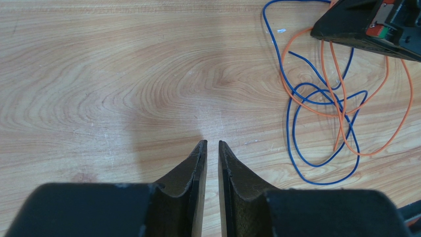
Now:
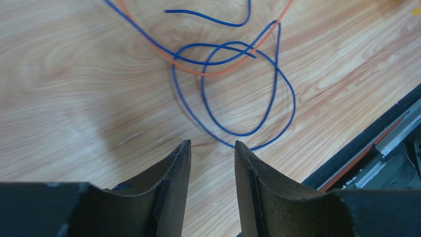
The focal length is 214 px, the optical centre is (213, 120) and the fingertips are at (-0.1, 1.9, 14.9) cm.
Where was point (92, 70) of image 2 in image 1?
[247, 86]
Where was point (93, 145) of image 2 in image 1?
[229, 138]
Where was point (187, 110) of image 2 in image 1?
[286, 136]
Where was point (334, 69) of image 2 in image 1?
[403, 140]
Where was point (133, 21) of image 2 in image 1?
[281, 62]
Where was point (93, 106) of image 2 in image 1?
[239, 111]
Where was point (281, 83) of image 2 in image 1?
[351, 139]
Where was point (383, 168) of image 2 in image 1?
out of view
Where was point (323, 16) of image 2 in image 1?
[405, 96]
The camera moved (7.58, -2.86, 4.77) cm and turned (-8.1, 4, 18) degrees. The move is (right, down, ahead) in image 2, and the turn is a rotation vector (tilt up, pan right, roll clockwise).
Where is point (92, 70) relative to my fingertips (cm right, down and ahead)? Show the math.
In image 1: (247, 86)
Lens distortion: small
With the camera's turn undone = (247, 86) rotated by (8.1, -4, -18) degrees = (216, 48)
Disparity in x = 216 - 92 = 124 px
Pixels from centre = 216 - 213 = 3 px
Depth = (focal length * move right - pixels from centre * move ahead) / disparity = (214 * 7.58 - 3 * 4.77) / 124 = (1622.12 - 14.31) / 124 = 1607.81 / 124 = 13.0 cm
Right of the camera = (x - centre x) * depth / focal length = (92 - 213) * 13.0 / 214 = -7.4 cm
Down from the camera = (y - centre y) * depth / focal length = (70 - 120) * 13.0 / 214 = -3.0 cm
From the fingertips = (right, down, depth) - fingertips = (-7.4, -3.0, 13.0) - (-0.1, 1.9, 14.9) = (-7.3, -4.9, -1.9) cm
Is that point where the fingertips would close? no
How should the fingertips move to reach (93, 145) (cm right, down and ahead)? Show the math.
In image 1: (229, 138)
Lens distortion: small
With the camera's turn undone = (229, 138) rotated by (8.1, -4, -18) degrees = (214, 105)
Disparity in x = 214 - 93 = 121 px
Pixels from centre = 214 - 213 = 1 px
Depth = (focal length * move right - pixels from centre * move ahead) / disparity = (214 * 7.58 - 1 * 4.77) / 121 = (1622.12 - 4.77) / 121 = 1617.35 / 121 = 13.4 cm
Right of the camera = (x - centre x) * depth / focal length = (93 - 213) * 13.4 / 214 = -7.5 cm
Down from the camera = (y - centre y) * depth / focal length = (145 - 120) * 13.4 / 214 = 1.6 cm
From the fingertips = (right, down, depth) - fingertips = (-7.5, 1.6, 13.4) - (-0.1, 1.9, 14.9) = (-7.4, -0.3, -1.5) cm
Is that point where the fingertips would close? no
